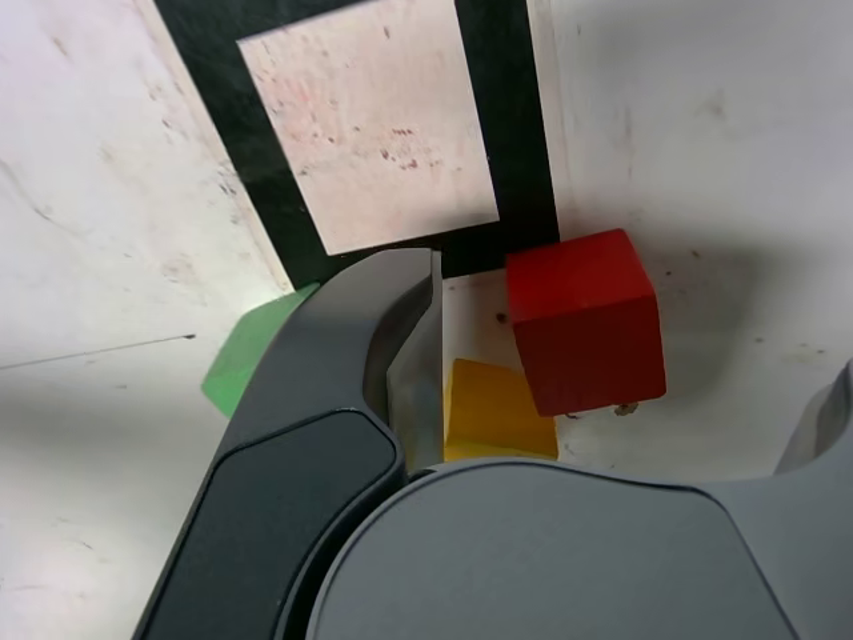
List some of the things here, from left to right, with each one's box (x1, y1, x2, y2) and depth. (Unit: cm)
- green block: [201, 284, 319, 417], 17.4 cm
- yellow block: [445, 360, 558, 461], 18.7 cm
- red cube: [506, 229, 666, 416], 13.4 cm

